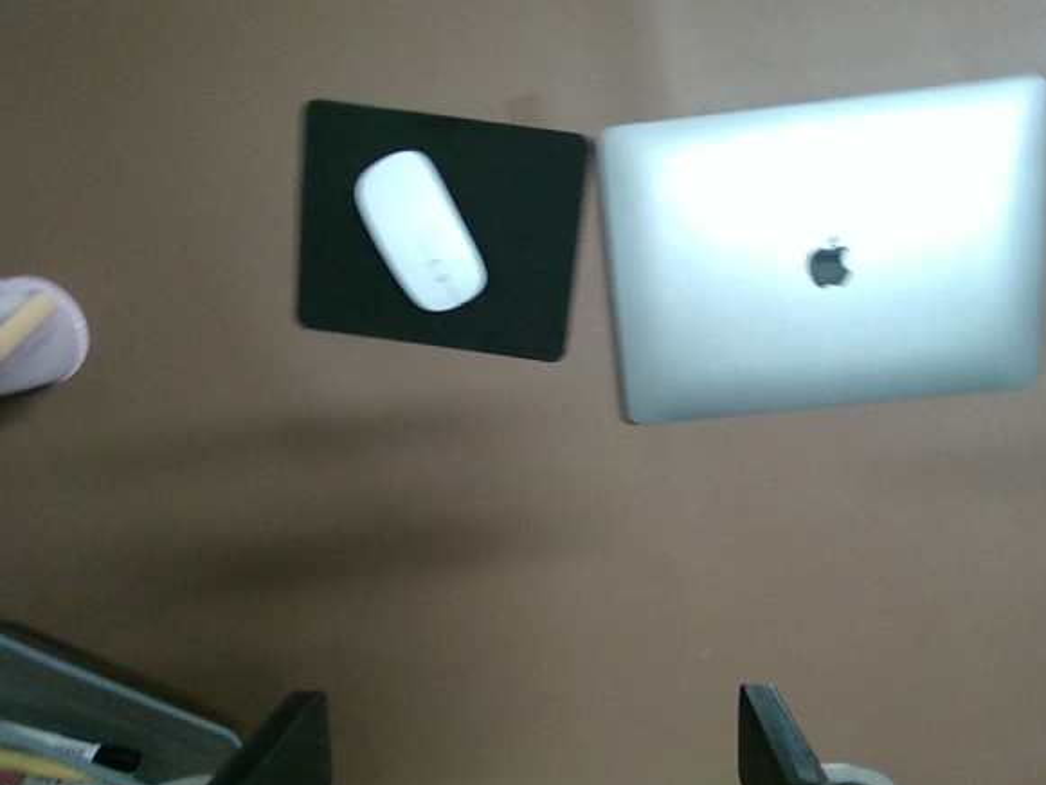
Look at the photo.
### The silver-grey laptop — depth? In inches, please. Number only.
19.4

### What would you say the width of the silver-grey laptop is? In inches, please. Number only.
8.3

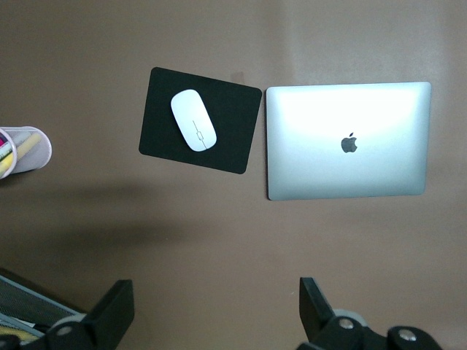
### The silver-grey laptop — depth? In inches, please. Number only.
20.7

